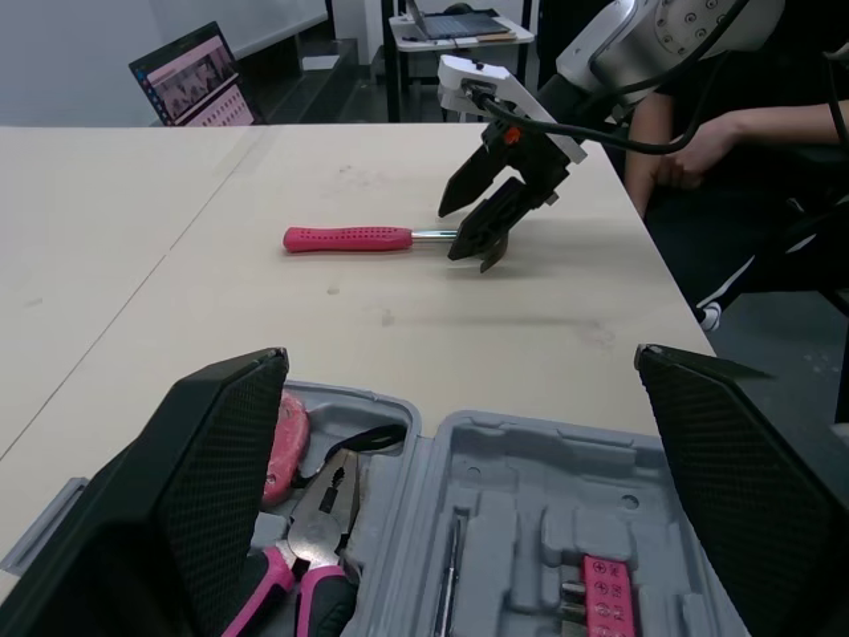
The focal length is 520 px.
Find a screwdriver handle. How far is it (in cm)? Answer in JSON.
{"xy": [369, 238], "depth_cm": 42.4}
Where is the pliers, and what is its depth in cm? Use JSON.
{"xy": [325, 511], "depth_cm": 22.8}
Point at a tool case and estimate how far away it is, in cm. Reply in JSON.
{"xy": [544, 494], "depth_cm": 24.2}
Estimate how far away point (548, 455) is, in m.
0.252
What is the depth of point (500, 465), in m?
0.255
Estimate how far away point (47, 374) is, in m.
0.329
